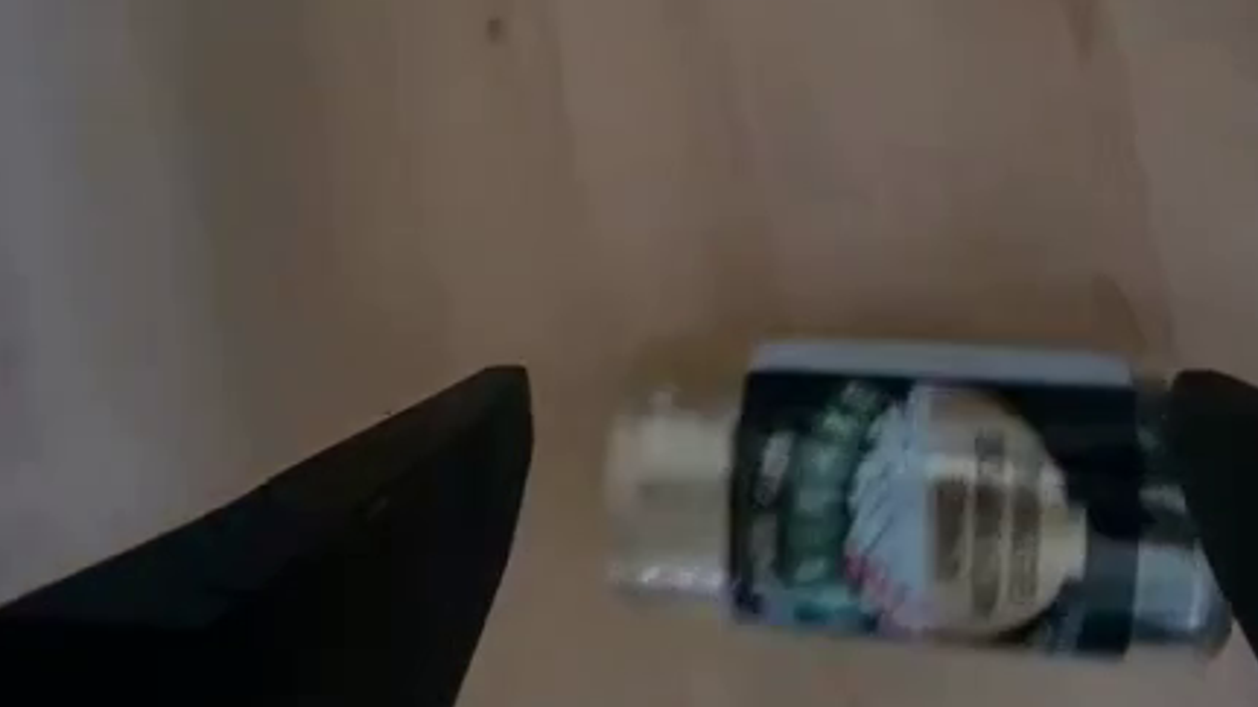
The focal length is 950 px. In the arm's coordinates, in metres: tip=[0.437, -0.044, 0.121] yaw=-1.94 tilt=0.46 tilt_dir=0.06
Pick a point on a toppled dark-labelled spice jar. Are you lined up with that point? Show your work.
Toppled dark-labelled spice jar: at (917, 501)
Where the gripper would land: (901, 375)
Gap right in the picture ~ 0.004 m
Gap up in the picture ~ -0.021 m
Picture right, in the arm's axes = (cos(yaw), sin(yaw)) = (cos(-1.94), sin(-1.94)) = (-0.361, -0.933)
Picture up, in the arm's axes = (-sin(yaw), cos(yaw)) = (0.933, -0.361)
Move = gap right * picture right + gap up * picture up = 0.004 * (-0.361, -0.933) + (-0.021) * (0.933, -0.361) = (-0.021, 0.004) m
New position = tip + move = (0.437, -0.044) + (-0.021, 0.004) = (0.416, -0.040) m
Distance to move = sqrt((-0.021)**2 + 0.004**2) = 0.021 m
Lined up (within 0.02 m)? 0.021 >= 0.02, so no
